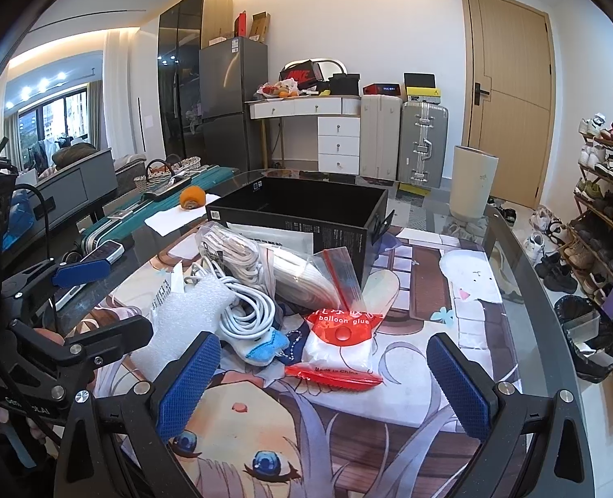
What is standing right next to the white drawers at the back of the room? Suitcases.
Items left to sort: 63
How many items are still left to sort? 63 items
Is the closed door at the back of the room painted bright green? No, it's light brown.
Given pixel column 424, row 161 and the open black box near column 296, row 219, return the one farther from the camera. pixel column 424, row 161
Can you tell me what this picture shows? A robot gripper reaches over a glass table with an anime-style mat holding an open black box, bundled white cables and a red and white packet, with suitcases, a fridge and a shoe rack in the room behind.
